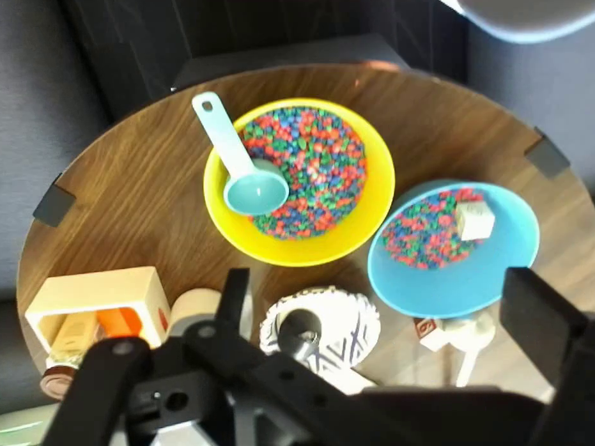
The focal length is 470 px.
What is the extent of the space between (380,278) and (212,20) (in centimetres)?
107.0

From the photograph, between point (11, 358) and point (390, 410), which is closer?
point (390, 410)

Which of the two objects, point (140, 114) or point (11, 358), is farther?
point (11, 358)

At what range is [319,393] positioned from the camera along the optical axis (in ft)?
0.283

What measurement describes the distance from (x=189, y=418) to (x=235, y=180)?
1.041ft

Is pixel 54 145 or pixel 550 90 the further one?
pixel 54 145

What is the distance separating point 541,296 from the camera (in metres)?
0.136

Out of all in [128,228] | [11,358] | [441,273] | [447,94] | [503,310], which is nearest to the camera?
[503,310]

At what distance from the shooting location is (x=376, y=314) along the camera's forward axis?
1.840ft

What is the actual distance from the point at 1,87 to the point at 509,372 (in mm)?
1154

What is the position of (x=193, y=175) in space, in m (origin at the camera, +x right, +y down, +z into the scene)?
(-0.108, -0.050, 0.487)

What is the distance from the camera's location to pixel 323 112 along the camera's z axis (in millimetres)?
412

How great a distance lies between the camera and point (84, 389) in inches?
3.67

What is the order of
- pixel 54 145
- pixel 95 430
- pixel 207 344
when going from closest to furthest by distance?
pixel 95 430 < pixel 207 344 < pixel 54 145

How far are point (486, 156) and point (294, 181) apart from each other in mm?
202

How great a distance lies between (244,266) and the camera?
55.9 cm

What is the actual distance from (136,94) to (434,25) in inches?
35.57

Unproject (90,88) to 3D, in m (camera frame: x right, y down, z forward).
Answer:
(-0.560, -0.364, 1.262)

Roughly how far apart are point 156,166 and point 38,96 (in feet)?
2.632

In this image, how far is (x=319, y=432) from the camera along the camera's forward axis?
0.249ft

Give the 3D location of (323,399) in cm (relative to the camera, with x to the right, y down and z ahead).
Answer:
(0.5, 3.2, 8.5)

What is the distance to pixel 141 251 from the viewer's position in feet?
1.764

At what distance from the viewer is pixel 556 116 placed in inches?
43.54
